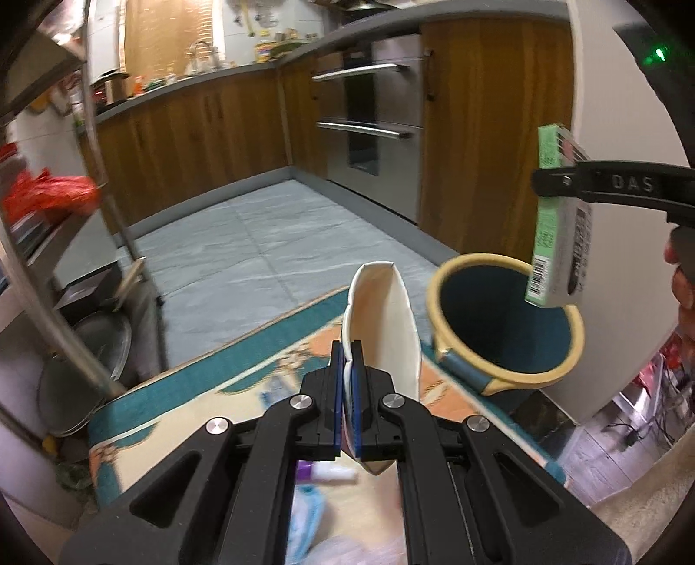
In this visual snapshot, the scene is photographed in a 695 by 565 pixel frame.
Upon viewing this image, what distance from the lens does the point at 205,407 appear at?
0.903ft

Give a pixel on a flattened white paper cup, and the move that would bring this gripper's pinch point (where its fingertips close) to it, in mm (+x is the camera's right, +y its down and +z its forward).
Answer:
[385,322], offset (20, -17, -4)

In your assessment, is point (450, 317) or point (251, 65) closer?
point (450, 317)

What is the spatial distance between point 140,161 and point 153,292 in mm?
904

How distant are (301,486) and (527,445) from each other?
23.9 cm

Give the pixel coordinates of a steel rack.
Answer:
(52,278)

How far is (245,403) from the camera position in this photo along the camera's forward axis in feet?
0.929

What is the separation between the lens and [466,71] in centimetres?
41.4

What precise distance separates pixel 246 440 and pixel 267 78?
1.670m

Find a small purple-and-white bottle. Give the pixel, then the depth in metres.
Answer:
[326,472], 0.204 metres

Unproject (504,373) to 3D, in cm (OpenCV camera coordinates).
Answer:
(17.9, 9.9, 25.1)

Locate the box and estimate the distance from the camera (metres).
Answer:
(558,217), 0.127 metres

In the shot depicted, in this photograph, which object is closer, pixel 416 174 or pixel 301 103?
pixel 416 174

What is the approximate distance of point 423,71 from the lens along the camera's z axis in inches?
20.04

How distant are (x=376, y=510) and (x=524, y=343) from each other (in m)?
0.407

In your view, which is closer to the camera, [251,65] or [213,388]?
[213,388]

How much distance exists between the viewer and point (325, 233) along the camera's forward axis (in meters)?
1.039

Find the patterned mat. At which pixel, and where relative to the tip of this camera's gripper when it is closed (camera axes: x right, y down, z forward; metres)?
[217, 391], offset (-0.161, 0.100, 0.163)

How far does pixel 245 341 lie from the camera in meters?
0.352

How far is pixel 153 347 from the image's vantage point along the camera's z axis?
0.515 meters

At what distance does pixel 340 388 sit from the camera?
0.276ft

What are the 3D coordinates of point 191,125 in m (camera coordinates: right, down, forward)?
(-0.820, -0.854, 1.073)

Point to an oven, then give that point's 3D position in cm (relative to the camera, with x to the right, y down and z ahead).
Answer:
(369,131), at (7.9, -48.6, 74.2)
